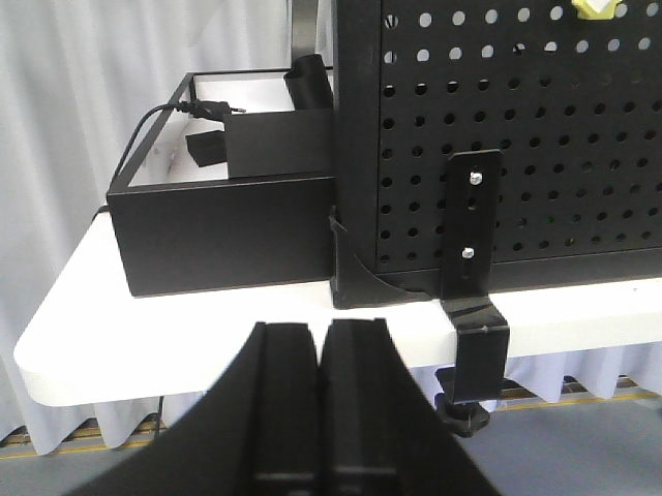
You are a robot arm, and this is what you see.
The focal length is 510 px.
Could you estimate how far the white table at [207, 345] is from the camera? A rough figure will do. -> roughly 0.29 m
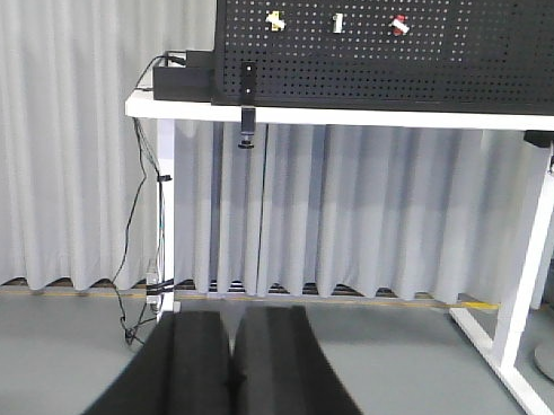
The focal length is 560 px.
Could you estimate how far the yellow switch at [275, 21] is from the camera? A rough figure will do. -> roughly 1.12 m
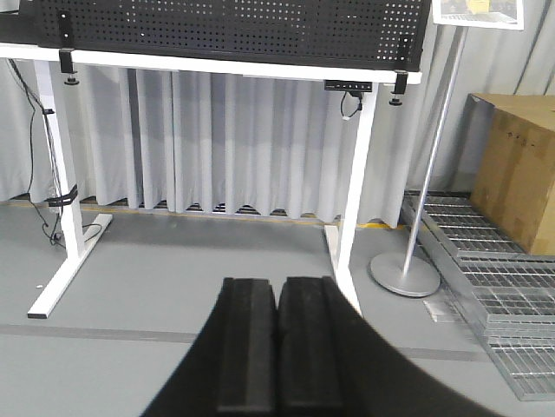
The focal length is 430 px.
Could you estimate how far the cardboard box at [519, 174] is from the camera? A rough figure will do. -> roughly 1.64 m
